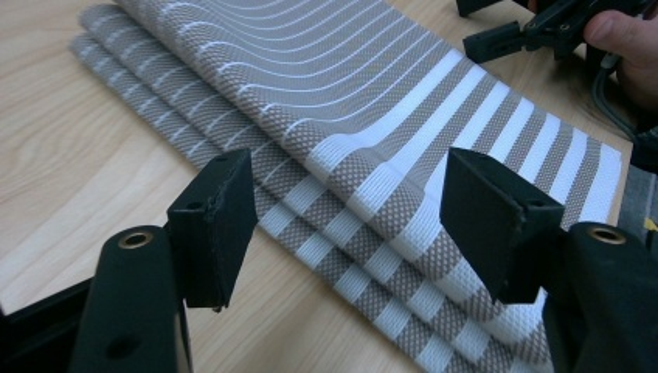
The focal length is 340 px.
Please report the distance between the lens and pixel 388,139. Report lengths in cm. Return JSON. Answer: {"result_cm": 21.5}
Checking: how far is pixel 8,174 from my camera right now, in cm? Return JSON. Answer: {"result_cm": 15.6}
Now find how far pixel 3,170 is from pixel 44,143. Report lengths in cm. Return JSON. Answer: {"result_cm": 2.0}
Tell me if pixel 593,146 is farther away than pixel 44,143. Return JSON. Answer: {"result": true}
